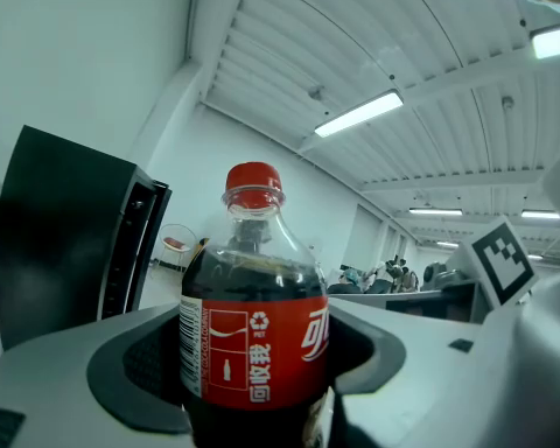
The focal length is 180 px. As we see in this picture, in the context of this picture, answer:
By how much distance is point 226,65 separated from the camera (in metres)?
1.707

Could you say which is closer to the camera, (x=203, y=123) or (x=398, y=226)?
(x=203, y=123)

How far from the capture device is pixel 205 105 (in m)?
2.356

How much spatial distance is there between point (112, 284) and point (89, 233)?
43.5 cm

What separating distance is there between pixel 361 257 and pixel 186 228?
4.381 meters

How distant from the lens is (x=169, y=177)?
2213mm

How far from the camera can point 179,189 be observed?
2308mm

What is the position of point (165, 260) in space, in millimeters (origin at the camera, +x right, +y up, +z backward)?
(-1758, -596, -2337)

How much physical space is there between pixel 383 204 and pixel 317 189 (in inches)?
89.11

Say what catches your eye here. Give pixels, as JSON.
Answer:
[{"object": "cola bottle", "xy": [254, 327]}]

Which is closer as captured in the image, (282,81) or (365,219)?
(282,81)

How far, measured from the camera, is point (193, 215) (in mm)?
2460

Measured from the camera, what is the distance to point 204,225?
2570mm

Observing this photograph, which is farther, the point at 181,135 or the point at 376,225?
the point at 376,225

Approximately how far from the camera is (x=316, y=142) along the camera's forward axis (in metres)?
2.782

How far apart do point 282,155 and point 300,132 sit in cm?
52.9

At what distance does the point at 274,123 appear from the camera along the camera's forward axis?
9.224 feet

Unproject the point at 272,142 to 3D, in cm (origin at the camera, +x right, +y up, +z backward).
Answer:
(-10.6, 148.0, -303.9)
